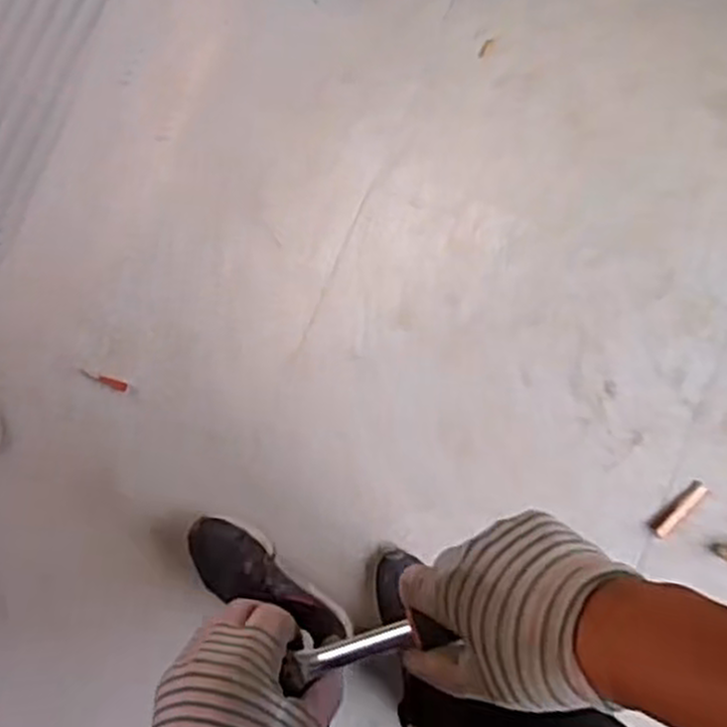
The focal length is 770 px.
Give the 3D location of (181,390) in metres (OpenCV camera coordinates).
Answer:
(-0.293, 0.041, 1.190)

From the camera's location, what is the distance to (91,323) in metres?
1.170

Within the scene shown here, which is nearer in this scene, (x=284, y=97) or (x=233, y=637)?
(x=233, y=637)

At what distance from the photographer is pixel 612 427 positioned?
4.187 ft

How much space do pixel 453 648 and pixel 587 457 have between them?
822mm

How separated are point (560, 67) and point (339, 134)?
365 millimetres

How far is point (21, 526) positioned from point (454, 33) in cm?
103.6

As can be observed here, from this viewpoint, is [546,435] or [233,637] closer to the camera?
[233,637]

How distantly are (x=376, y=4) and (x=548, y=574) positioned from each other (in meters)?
1.024

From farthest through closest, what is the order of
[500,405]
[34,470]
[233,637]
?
[500,405] > [34,470] > [233,637]

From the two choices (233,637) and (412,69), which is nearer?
(233,637)

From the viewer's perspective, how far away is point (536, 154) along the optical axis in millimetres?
1244

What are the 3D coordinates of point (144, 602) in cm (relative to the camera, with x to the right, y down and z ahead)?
(-34.3, 36.1, 118.8)

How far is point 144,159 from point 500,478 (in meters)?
0.743

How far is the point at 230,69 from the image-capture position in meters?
1.187

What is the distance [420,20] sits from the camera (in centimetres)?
121.0

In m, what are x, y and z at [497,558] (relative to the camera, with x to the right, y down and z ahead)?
(0.068, 0.105, 0.467)

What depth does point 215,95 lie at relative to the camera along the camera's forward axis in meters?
1.183

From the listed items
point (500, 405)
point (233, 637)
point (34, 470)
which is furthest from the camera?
point (500, 405)

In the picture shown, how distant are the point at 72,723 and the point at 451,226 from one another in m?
0.949

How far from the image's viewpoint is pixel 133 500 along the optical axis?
3.874ft

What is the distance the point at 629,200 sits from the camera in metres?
1.263

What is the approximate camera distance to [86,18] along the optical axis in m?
1.156
